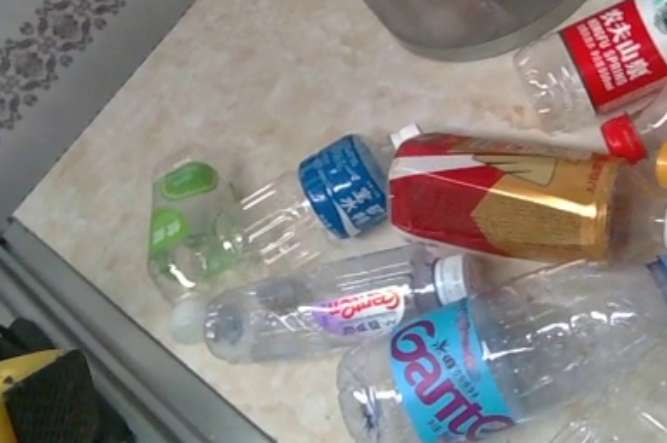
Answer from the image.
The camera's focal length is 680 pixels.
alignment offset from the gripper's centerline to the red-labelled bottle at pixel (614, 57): 12.0 centimeters to the right, then 7.4 centimeters down
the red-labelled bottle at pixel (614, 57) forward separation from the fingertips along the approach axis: 33.4 centimeters
